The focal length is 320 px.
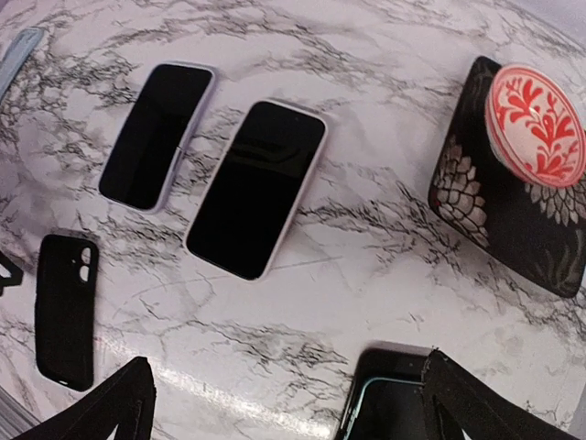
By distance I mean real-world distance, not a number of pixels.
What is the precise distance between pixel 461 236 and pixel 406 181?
0.070m

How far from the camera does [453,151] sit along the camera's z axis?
242 mm

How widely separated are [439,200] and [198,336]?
226 millimetres

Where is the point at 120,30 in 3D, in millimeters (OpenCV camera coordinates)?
(-210, -237, 315)

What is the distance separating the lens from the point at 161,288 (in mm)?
253

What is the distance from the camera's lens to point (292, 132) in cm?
25.9

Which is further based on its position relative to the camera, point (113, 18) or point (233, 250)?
point (113, 18)

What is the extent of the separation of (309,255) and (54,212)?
0.268 metres

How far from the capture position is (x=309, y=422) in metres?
0.226

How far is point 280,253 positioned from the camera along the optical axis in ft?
0.832

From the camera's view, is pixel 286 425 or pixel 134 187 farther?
pixel 134 187

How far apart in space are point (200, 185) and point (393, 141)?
17.5 centimetres

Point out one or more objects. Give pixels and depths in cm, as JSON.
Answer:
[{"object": "phones", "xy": [257, 189], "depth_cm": 25.1}]

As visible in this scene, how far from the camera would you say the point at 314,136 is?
25.6 centimetres

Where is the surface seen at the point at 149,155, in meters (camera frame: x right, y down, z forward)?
(-0.122, -0.056, 0.263)

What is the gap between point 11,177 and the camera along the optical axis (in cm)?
28.7

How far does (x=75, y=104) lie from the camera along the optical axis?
0.297 m

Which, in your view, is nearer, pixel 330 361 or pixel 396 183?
pixel 330 361
